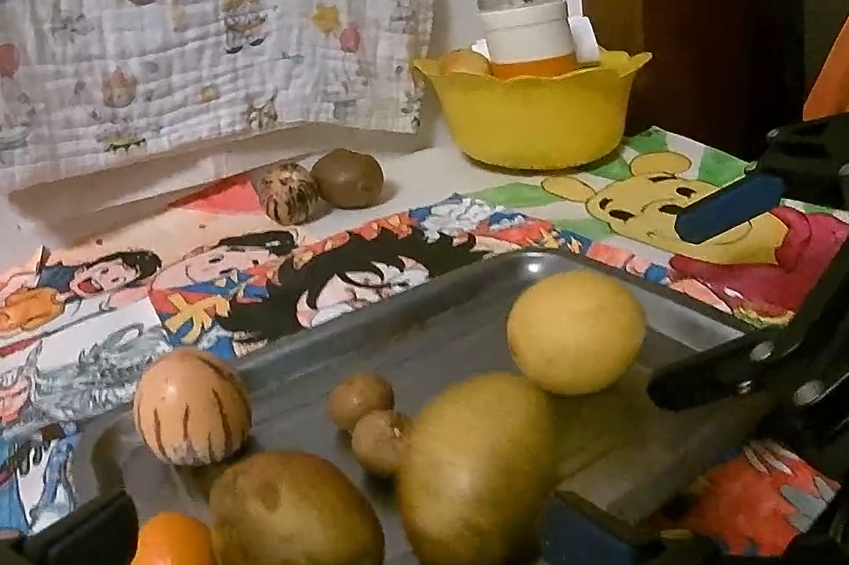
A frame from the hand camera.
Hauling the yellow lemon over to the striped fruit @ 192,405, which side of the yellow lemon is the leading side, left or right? left
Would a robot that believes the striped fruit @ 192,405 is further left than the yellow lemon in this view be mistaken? no
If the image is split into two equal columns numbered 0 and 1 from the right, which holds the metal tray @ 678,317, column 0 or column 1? column 0
